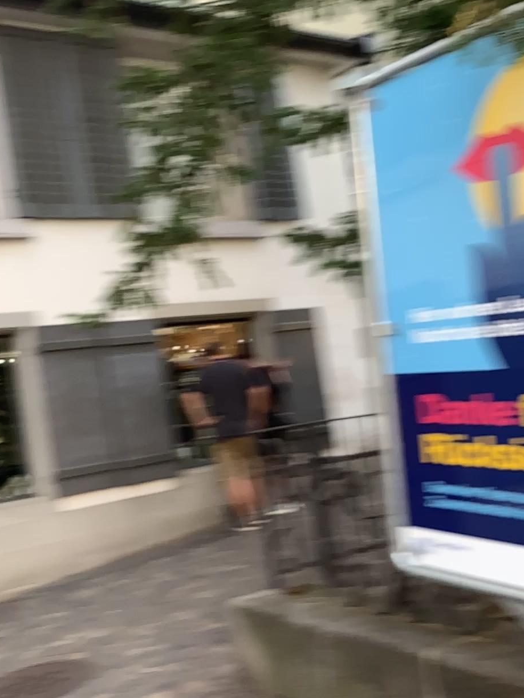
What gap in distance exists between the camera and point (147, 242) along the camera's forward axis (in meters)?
3.33

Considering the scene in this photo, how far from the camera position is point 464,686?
3.01 m

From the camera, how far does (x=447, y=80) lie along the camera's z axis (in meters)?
2.11

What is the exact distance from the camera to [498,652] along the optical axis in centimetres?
301

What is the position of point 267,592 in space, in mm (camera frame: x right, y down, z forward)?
(29, 1246, 4652)

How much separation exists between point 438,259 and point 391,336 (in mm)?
254

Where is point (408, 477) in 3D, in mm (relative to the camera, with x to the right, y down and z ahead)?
(374, 328, 2342)

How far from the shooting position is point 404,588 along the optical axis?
378cm

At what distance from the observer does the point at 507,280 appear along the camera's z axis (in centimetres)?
201

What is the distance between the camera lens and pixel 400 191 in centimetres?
227

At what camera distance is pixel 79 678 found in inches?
186

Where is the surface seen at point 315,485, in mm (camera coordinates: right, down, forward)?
(240, 626, 4177)

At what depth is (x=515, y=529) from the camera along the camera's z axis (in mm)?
2053
